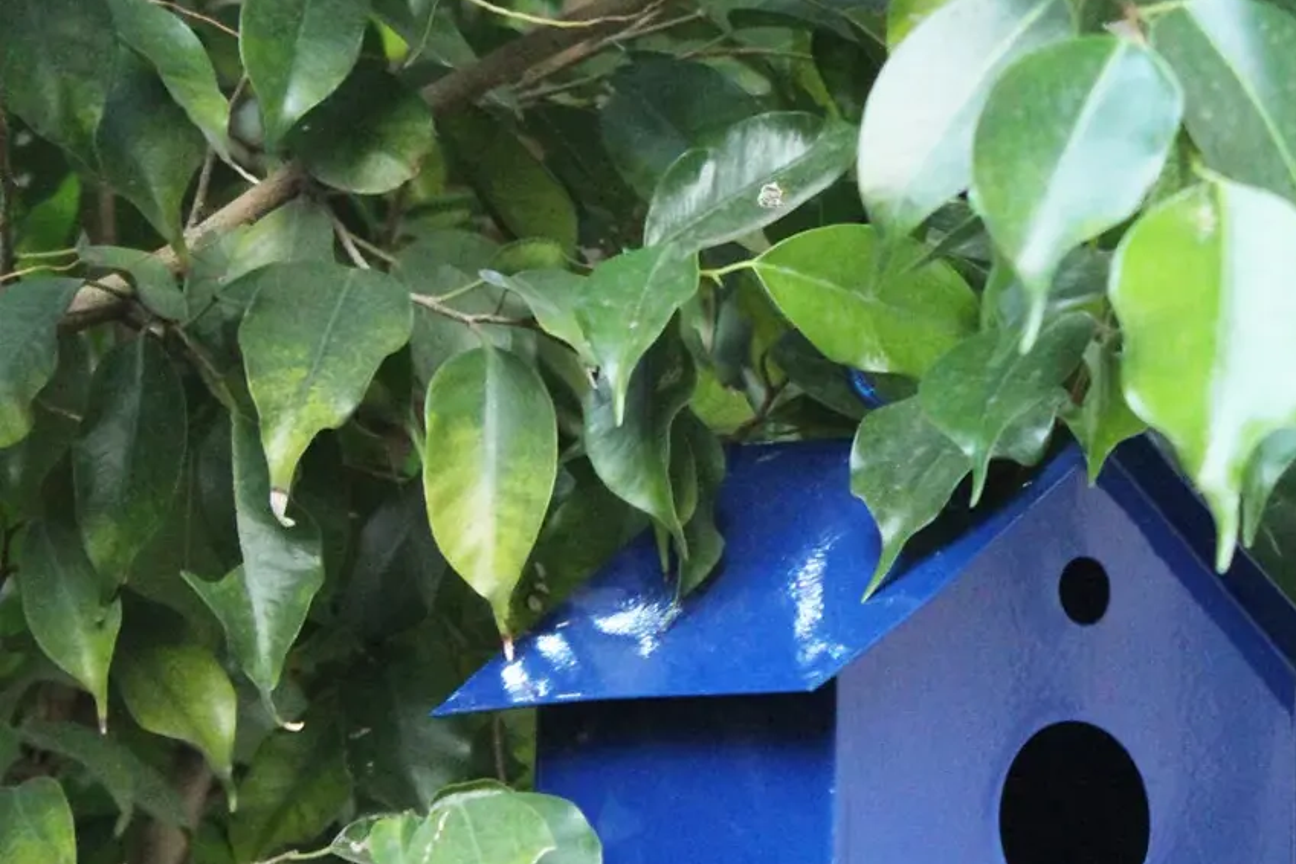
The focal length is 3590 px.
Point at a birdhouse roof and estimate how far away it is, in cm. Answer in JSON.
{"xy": [826, 602], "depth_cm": 82.3}
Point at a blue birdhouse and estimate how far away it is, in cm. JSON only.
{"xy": [941, 844], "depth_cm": 83.8}
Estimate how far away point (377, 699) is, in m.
0.952
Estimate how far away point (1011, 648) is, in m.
0.856
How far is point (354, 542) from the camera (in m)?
0.986
